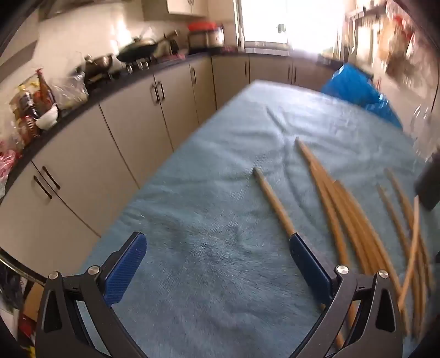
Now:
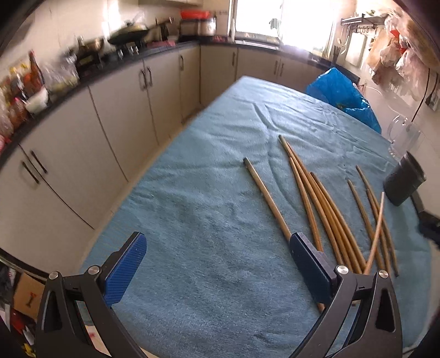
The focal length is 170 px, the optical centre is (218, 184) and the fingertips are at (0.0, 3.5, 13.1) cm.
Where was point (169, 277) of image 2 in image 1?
[153, 315]
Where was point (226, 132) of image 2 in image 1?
[233, 139]
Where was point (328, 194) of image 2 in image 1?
[359, 206]
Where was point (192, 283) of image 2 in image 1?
[179, 325]
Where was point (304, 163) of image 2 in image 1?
[327, 170]
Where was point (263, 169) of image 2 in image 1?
[277, 181]
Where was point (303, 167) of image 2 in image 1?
[326, 175]
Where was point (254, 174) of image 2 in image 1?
[266, 187]
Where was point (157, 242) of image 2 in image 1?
[143, 273]
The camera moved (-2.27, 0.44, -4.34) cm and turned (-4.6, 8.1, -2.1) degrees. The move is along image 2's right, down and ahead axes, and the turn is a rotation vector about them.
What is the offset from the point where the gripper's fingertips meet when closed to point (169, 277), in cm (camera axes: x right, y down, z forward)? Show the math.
In image 1: (153, 315)
Lens distortion: too large to triangulate
Depth ≈ 14.2 cm
Right of the camera ≈ -4.8 cm
Down from the camera ≈ 9.1 cm
From the fingertips = (right, down, depth) - fingertips = (-4.8, 9.1, 14.2) - (0.0, 3.5, 13.1) = (-4.8, 5.6, 1.1) cm
Between the fingers? no
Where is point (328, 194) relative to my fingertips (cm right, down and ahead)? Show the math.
In image 1: (359, 206)
Lens distortion: too large to triangulate
Depth ≈ 21.6 cm
Right of the camera ≈ 16.6 cm
Down from the camera ≈ 1.5 cm
From the fingertips = (right, down, depth) - fingertips = (16.6, 1.5, 21.6) - (0.0, 3.5, 13.1) = (16.6, -2.0, 8.5) cm
Between the fingers? no
